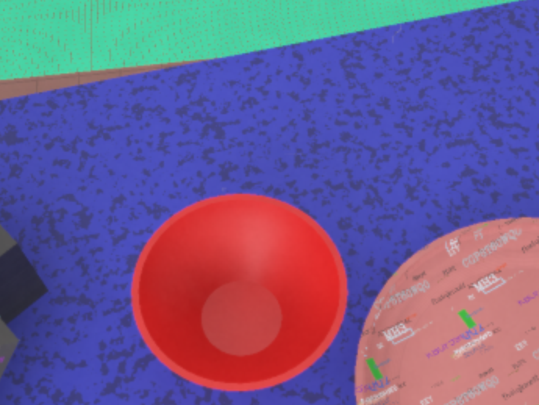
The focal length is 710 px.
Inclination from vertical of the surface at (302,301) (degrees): 38
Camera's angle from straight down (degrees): 31
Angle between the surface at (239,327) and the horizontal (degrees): 0
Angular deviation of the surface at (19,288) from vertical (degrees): 0
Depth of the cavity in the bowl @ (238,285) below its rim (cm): 3.7
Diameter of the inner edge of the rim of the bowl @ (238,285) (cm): 9.0
